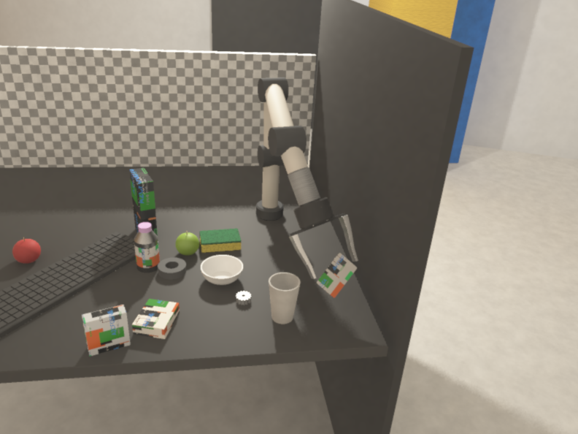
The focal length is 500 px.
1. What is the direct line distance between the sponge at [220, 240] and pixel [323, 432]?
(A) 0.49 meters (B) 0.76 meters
B
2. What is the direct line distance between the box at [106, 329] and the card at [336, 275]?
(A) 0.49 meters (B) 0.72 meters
A
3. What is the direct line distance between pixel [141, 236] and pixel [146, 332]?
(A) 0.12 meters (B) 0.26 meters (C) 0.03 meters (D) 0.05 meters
B
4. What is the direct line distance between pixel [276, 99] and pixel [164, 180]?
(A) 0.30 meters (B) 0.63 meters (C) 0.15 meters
B
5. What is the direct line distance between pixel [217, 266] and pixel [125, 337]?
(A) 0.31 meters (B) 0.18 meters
A
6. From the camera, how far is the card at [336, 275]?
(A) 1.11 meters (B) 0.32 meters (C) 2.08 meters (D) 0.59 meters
A
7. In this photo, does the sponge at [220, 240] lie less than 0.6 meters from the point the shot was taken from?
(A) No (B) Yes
A
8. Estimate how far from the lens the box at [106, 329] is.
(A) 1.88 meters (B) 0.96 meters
B
